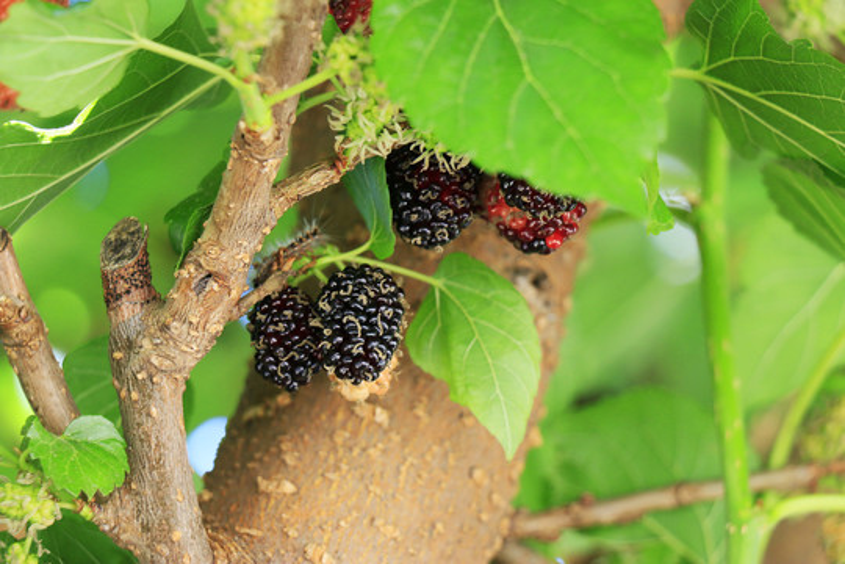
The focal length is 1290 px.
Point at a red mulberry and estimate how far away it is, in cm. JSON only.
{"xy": [429, 198], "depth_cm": 25.2}
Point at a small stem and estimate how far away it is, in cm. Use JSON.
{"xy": [243, 88], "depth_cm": 20.1}
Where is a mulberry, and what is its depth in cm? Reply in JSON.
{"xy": [360, 321], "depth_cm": 24.7}
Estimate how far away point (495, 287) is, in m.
0.266
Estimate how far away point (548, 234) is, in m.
0.258
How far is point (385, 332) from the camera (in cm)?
25.1
